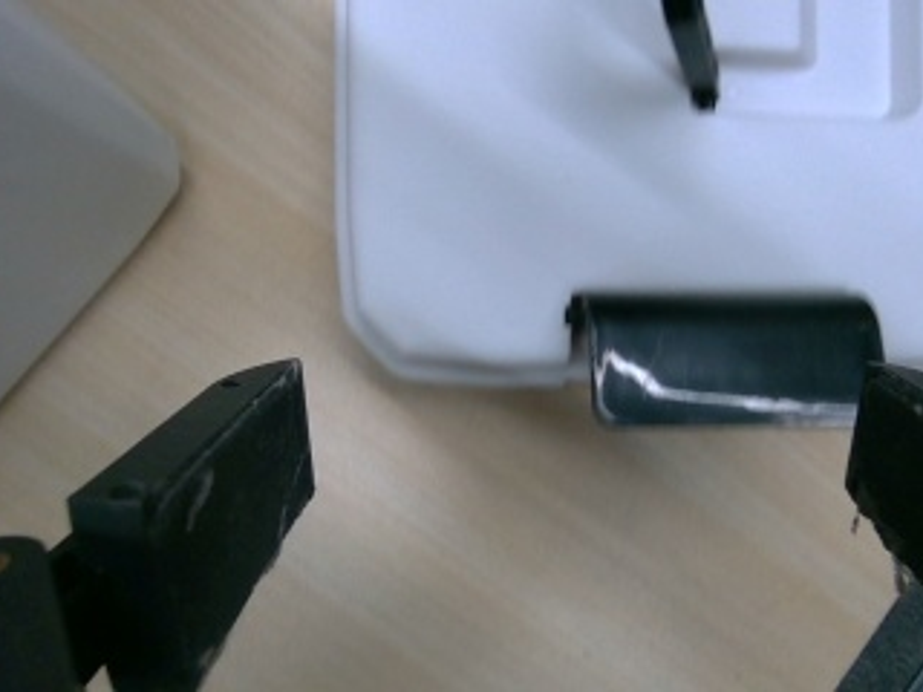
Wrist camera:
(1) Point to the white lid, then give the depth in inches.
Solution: [520, 185], 5.9 in
